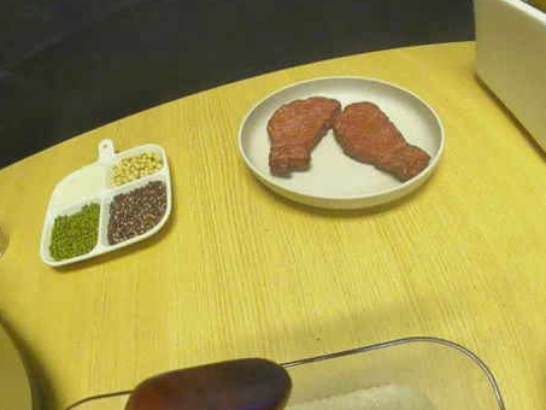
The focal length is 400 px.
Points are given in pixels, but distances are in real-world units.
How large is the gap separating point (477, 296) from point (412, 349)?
0.069m

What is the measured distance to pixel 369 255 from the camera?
29.5 centimetres

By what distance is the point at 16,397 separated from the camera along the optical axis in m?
0.191

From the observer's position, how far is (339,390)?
0.221m

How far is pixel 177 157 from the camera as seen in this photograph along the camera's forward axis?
0.436 metres

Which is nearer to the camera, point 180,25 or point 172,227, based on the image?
point 172,227

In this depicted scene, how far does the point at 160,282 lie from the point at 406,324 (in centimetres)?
20.4

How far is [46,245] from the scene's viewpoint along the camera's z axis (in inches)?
14.25

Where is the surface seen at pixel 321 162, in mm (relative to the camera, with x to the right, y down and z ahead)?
(47, -47, 369)

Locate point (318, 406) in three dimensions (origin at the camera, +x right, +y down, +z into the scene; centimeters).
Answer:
(3.1, 11.8, 18.0)

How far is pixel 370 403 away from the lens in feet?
0.578

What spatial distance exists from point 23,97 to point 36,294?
36.6 cm

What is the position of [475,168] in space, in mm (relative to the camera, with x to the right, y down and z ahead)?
(198, -47, 336)

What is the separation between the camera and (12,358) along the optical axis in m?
0.217

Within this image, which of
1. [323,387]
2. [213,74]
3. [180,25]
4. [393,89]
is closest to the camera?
[323,387]

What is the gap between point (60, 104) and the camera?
51.7 centimetres

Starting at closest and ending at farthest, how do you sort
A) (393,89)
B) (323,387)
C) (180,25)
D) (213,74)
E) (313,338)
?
(323,387), (313,338), (393,89), (180,25), (213,74)

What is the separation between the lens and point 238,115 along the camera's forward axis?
46.9 centimetres

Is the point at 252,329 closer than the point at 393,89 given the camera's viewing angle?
Yes

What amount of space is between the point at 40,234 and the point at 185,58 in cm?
35.0

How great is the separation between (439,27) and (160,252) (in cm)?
63.4

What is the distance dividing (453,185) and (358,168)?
9.2 centimetres

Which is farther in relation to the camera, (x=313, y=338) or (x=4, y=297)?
(x=4, y=297)
